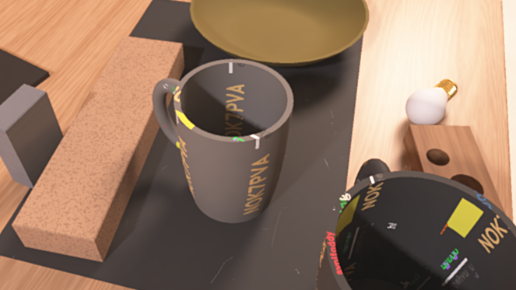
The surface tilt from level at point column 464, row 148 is 0 degrees.
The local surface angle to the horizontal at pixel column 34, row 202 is 0 degrees.
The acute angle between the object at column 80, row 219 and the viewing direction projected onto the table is 7 degrees.
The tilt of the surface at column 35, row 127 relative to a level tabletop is 90 degrees.
